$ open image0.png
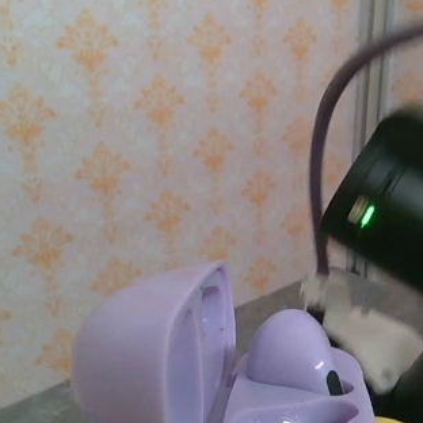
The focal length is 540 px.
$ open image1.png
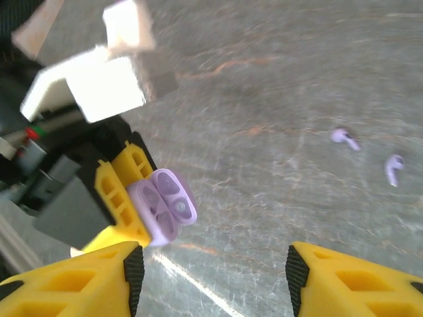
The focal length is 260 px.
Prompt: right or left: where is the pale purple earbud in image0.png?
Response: right

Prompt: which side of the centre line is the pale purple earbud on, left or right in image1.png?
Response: right

